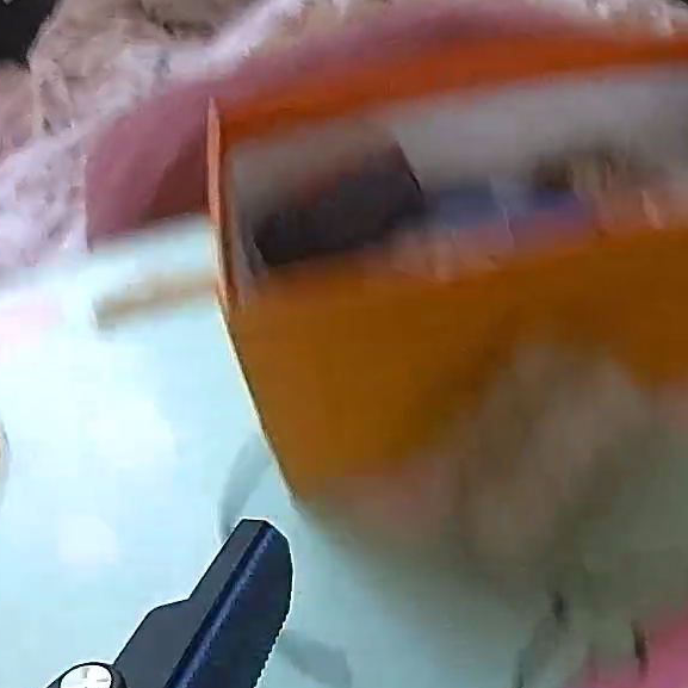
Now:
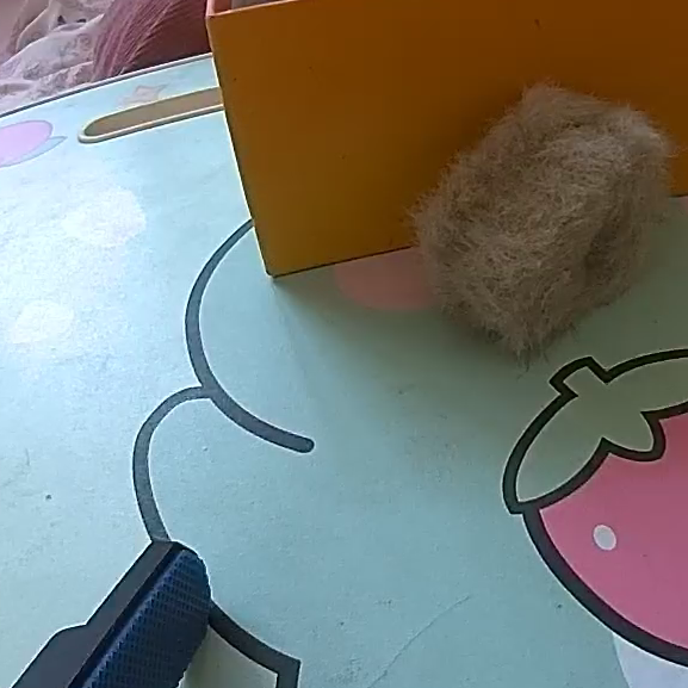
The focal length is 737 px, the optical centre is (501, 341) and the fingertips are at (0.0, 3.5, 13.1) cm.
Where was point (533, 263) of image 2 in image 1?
[534, 532]
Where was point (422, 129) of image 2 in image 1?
[427, 387]
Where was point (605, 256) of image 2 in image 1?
[593, 500]
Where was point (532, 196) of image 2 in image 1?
[530, 474]
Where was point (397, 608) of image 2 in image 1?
out of view
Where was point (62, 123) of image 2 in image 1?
[70, 302]
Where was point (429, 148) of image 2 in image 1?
[432, 389]
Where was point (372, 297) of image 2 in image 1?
[388, 522]
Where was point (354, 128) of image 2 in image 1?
[368, 392]
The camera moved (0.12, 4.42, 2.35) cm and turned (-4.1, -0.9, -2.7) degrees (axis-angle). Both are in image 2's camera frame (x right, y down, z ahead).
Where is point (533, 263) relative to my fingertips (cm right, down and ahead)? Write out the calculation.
Match in image 1: (534, 532)
Lens distortion: small
With the camera's turn undone = (534, 532) rotated by (4.1, 0.9, 2.7) degrees = (537, 478)
Shift in y = 478 − 263 = 215 px
Pixels from centre = 478 − 341 = 137 px
Depth = (focal length × move down − pixels from centre × move ahead) / shift = (737 × 4.42 − 137 × 2.35) / 215 = (3257.54 − 321.95) / 215 = 2935.59 / 215 = 13.7 cm
Right of the camera = (x − centre x) × depth / focal length = (533 − 501) × 13.7 / 737 = 0.6 cm
Down from the camera = (y − centre y) × depth / focal length = (263 − 341) × 13.7 / 737 = -1.4 cm
Offset = (right, down, depth) − fingertips = (0.6, -1.4, 13.7) − (0.0, 3.5, 13.1) = (0.6, -4.9, 0.6) cm
Between the fingers? no
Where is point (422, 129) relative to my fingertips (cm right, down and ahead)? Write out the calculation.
Match in image 1: (427, 387)
Lens distortion: small
With the camera's turn undone = (427, 387) rotated by (4.1, 0.9, 2.7) degrees = (438, 331)
Shift in y = 331 − 129 = 202 px
Pixels from centre = 331 − 341 = -10 px
Depth = (focal length × move down − pixels from centre × move ahead) / shift = (737 × 4.42 − (-10) × 2.35) / 202 = (3257.54 − (-23.5)) / 202 = 3281.04 / 202 = 16.2 cm
Right of the camera ≈ -1.8 cm
Down from the camera ≈ -4.8 cm
Offset = (right, down, depth) − fingertips = (-1.8, -4.8, 16.2) − (0.0, 3.5, 13.1) = (-1.8, -8.3, 3.1) cm
Between the fingers? no
